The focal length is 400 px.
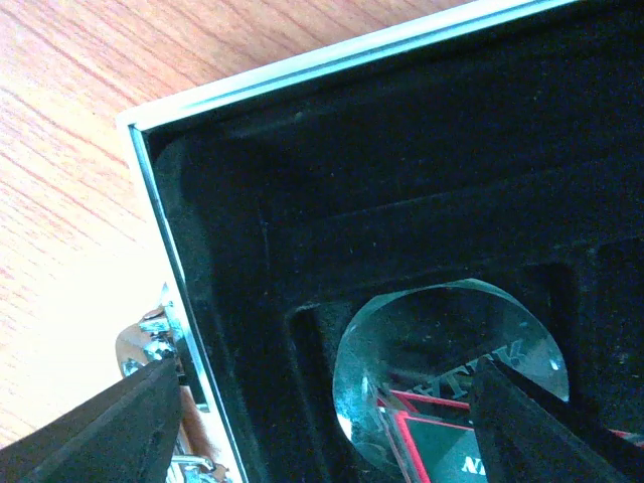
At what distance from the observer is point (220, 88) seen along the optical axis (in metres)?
0.078

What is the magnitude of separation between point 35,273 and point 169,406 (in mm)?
77

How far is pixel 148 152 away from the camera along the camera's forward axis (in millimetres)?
82

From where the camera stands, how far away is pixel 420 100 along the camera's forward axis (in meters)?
0.084

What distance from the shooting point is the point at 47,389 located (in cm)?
13.8

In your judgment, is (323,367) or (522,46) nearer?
(522,46)

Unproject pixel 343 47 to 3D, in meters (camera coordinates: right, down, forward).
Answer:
(0.004, -0.037, 0.075)

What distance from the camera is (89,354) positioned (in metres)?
0.132

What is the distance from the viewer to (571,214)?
0.292 ft

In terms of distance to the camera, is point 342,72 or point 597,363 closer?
point 342,72

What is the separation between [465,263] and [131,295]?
0.101 meters

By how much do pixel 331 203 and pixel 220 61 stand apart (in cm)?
5.2

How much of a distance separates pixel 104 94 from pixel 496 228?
113mm

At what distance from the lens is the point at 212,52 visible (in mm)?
107

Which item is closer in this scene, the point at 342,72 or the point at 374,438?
the point at 342,72

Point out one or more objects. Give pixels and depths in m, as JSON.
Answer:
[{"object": "case", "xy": [253, 201], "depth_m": 0.092}]

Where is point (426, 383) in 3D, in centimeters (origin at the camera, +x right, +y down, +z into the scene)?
(2.7, 3.8, 10.4)

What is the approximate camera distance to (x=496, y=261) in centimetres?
9.4
